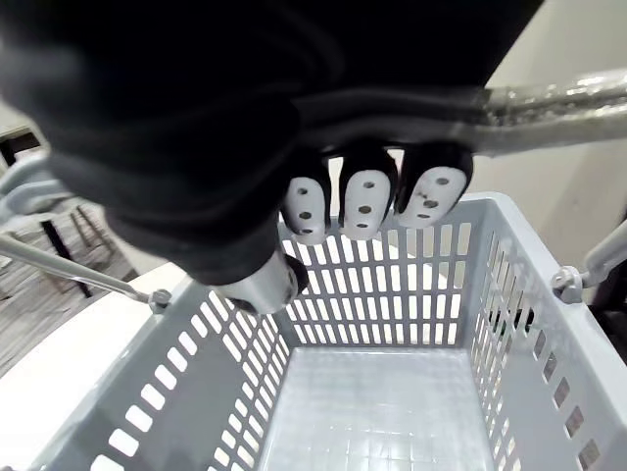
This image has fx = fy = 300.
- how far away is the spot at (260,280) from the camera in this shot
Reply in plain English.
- The camera is separated from the spot at (260,280) by 3.5 inches.
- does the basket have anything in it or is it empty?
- it looks empty
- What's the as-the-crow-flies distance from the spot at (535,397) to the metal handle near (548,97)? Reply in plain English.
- The distance from the spot at (535,397) to the metal handle near (548,97) is 6.1 inches.
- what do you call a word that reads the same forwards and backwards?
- a palindrome
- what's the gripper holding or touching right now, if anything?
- it looks like it's touching or gripping a shiny metallic bar.
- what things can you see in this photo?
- there's a black robot hand with pale fingertips, a grey plastic basket, metal bars, a pale wall and part of a grey floor.
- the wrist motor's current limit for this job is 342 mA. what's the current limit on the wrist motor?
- the wrist motor's current limit is 342 mA.
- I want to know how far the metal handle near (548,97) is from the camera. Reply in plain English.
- The photo places the metal handle near (548,97) at a depth of 2.4 inches.
